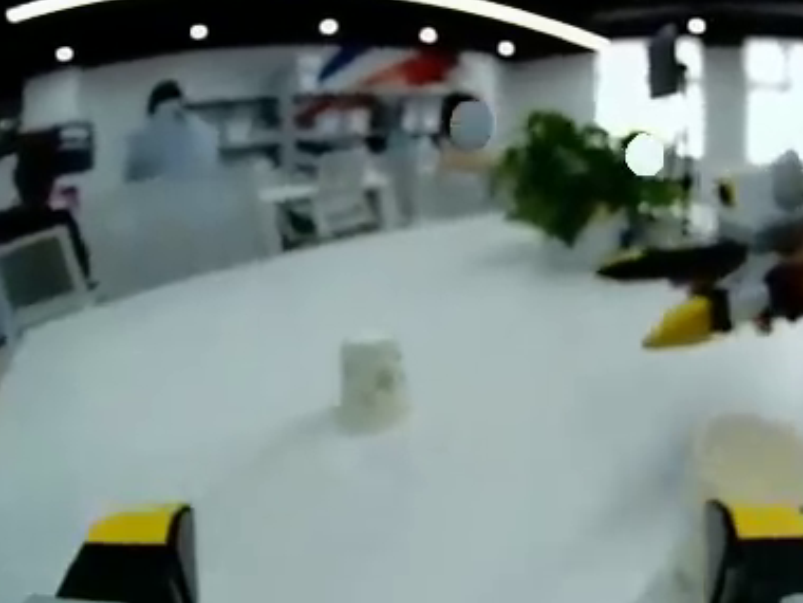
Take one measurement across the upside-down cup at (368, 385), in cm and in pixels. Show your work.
Physical span ≈ 5.7 cm
Edges: (341, 385), (404, 385)
Apparent span = 404 - 341 = 63 px
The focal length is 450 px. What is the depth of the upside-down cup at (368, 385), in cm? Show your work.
Depth = focal length · physical span / apparent span = 450 · 5.7 / 63 = 40.7 cm
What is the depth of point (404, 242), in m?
1.15
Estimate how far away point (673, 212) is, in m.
0.76
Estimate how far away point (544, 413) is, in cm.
41.4
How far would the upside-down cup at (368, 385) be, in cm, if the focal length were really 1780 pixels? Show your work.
Depth = focal length · physical span / apparent span = 1780 · 5.7 / 63 = 161.0 cm
